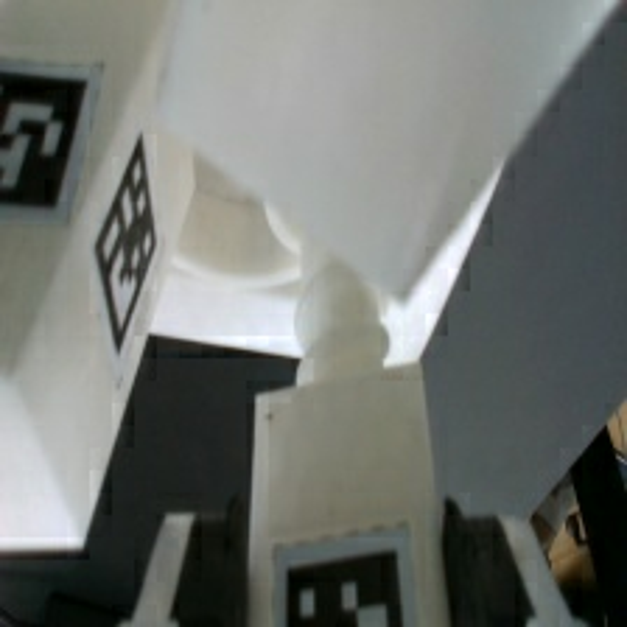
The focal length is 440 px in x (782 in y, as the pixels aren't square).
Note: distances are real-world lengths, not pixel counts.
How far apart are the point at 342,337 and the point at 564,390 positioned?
213 millimetres

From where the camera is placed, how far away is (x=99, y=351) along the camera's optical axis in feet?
0.285

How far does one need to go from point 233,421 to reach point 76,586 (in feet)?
0.623

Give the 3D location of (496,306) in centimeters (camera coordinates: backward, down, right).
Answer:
(-21.3, -0.1, 8.6)

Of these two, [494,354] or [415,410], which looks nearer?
[415,410]

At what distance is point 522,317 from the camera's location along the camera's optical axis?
21.8 centimetres

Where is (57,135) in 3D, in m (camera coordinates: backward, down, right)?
(-0.081, -0.018, -0.048)

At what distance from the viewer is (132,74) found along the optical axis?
0.092m

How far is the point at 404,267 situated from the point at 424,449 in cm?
2.7

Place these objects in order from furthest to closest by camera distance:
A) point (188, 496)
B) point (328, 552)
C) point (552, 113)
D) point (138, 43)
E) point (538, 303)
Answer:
point (188, 496) → point (538, 303) → point (552, 113) → point (138, 43) → point (328, 552)

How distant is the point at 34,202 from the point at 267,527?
5.0cm

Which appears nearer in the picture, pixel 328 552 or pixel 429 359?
pixel 328 552

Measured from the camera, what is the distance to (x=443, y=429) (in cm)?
26.4

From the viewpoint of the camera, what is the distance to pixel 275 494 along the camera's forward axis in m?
0.077

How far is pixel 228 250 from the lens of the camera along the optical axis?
0.150 meters

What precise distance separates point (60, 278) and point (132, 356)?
0.032 meters

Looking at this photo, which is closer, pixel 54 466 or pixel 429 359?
pixel 54 466

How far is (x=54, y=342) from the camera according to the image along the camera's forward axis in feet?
0.236

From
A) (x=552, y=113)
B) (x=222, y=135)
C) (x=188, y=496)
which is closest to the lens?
(x=222, y=135)

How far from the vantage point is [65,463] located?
0.260ft

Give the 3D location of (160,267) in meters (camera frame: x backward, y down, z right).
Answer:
(-0.114, -0.006, -0.040)

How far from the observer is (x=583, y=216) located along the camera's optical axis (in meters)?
0.189
